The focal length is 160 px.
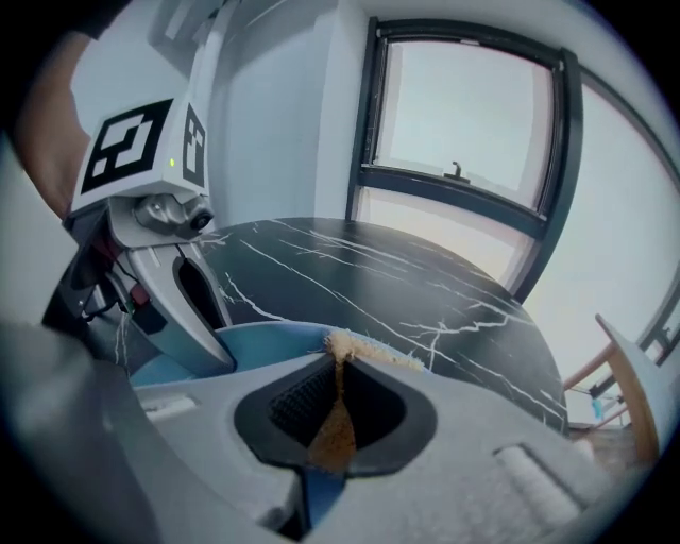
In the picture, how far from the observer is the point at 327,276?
24.5 cm

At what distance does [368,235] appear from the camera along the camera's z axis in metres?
0.445

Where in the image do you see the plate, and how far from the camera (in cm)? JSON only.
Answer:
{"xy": [266, 342], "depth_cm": 11.1}

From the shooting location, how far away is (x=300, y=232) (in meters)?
0.412

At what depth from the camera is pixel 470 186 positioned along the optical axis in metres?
0.510

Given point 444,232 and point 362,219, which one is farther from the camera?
point 362,219

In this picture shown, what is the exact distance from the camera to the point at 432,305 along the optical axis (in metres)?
0.208

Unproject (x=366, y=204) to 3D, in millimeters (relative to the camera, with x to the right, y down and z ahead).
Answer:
(125, -362, 805)

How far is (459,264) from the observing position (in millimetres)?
347

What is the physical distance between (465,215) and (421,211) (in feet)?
0.679

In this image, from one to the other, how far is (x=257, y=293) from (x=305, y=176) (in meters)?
0.498

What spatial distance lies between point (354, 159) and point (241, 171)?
1.901 feet

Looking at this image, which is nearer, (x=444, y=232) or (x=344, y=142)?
(x=344, y=142)

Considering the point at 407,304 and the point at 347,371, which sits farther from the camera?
the point at 407,304

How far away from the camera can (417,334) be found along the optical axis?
0.164 m

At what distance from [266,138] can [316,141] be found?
0.914 ft

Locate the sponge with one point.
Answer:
(337, 417)

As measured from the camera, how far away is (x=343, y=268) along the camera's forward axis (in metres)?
0.272

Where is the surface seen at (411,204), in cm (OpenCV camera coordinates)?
(33.1, -32.6, 69.4)
